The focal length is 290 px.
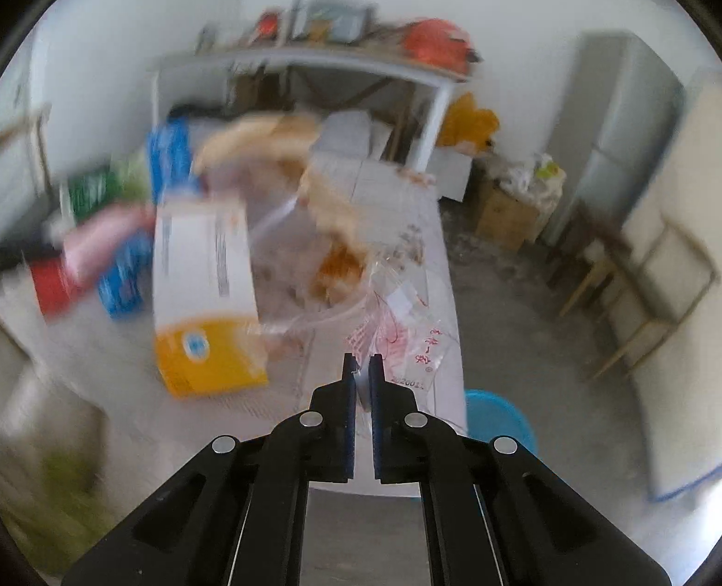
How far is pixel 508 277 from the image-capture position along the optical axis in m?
1.219

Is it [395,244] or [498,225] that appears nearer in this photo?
[395,244]

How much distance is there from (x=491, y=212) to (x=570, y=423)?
1.051m

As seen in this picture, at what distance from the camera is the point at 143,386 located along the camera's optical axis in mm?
180

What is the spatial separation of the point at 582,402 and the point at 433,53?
4.430 feet

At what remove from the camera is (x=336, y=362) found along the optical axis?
0.736 feet

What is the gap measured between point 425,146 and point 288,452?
0.876 meters

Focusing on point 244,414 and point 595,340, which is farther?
point 595,340

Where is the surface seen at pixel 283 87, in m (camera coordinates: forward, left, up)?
(1.551, 0.537, 1.414)

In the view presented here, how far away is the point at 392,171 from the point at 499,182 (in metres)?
1.045

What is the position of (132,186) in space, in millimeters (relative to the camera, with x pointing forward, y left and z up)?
(307, 344, 160)

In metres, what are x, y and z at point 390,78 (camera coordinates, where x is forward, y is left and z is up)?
(1.320, -0.164, 1.249)

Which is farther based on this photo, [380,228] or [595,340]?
[595,340]

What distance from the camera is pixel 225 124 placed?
96.0cm

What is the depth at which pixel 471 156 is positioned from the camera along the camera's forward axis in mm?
1447

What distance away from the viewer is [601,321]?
3.824ft

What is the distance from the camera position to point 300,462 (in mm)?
61

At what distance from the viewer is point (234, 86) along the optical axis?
1252 mm

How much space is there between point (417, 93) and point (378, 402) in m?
1.801

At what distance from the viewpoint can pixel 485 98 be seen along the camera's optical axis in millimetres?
1456

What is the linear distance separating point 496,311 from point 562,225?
880mm

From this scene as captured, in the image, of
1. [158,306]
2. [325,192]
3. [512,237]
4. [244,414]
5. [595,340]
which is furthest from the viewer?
[512,237]

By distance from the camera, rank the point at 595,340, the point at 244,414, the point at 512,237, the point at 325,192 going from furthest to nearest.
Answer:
the point at 512,237 → the point at 595,340 → the point at 325,192 → the point at 244,414
